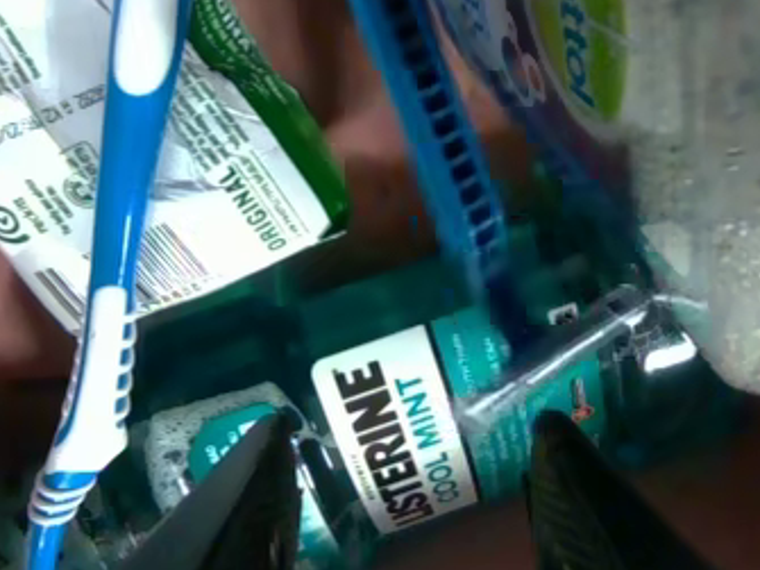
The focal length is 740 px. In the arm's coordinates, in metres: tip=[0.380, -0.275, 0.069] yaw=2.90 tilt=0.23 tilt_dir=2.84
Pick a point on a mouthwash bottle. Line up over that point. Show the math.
Mouthwash bottle: pixel (368, 357)
Going straight down, the gripper lands at: (338, 191)
Offset right in the picture ≈ 0.002 m
Offset up in the picture ≈ -0.024 m
Picture right, in the arm's axes = (cos(yaw), sin(yaw)) = (cos(2.90), sin(2.90)) = (-0.971, 0.239)
Picture up, in the arm's axes = (-sin(yaw), cos(yaw)) = (-0.239, -0.971)
Move = offset right × picture right + offset up × picture up = 0.002 × (-0.971, 0.239) + (-0.024) × (-0.239, -0.971) = (0.004, 0.024) m
Goal = tip + move = (0.380, -0.275) + (0.004, 0.024) = (0.384, -0.251) m
Distance to move = √(0.004² + 0.024²) = 0.024 m
Lined up already (within 0.02 m)? 0.024 ≥ 0.02, so no
